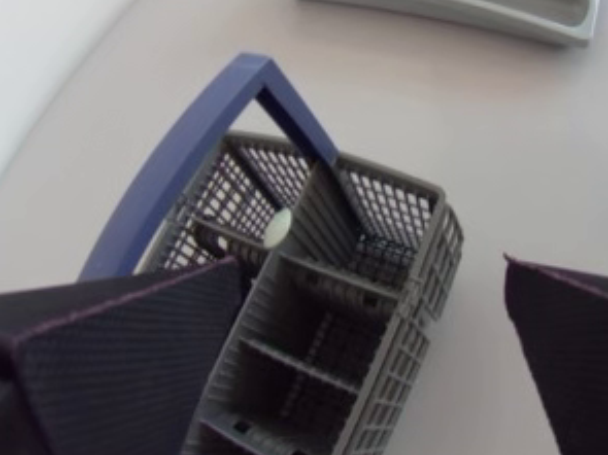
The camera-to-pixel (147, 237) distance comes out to 15.2 cm.
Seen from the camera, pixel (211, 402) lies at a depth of 23.0 cm.
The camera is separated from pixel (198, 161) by 16.2 cm.
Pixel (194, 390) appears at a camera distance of 9.1 cm.
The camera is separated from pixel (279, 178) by 30.8 cm.
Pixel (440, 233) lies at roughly 22.4 cm from the camera.
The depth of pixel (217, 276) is 9.9 cm.
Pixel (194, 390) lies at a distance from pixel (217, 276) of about 2.5 cm.
